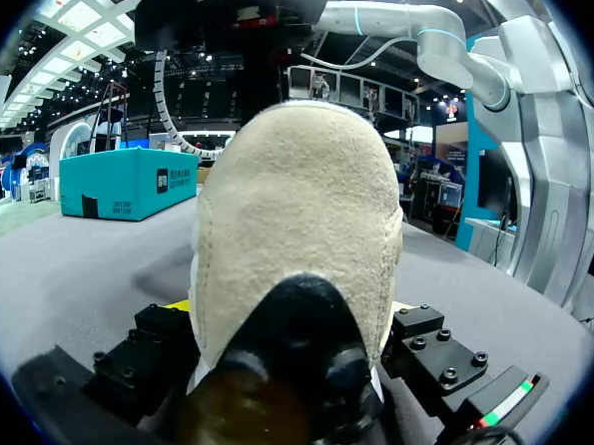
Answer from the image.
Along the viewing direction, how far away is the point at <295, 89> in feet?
6.7 ft.
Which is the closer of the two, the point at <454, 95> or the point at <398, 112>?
The point at <398, 112>.
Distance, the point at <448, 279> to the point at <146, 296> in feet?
1.0 ft.
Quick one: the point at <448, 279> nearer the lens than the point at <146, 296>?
No.
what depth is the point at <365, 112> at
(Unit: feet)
7.3 ft.
